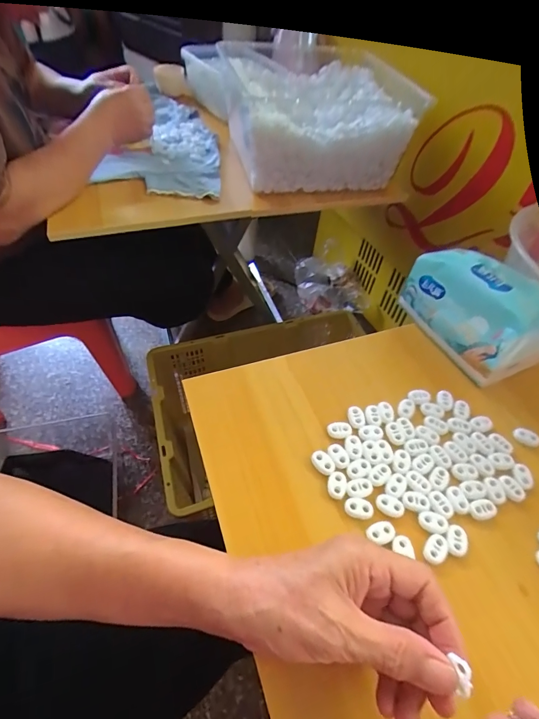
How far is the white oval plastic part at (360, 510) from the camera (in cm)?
29.4
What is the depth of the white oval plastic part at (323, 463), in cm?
31.7
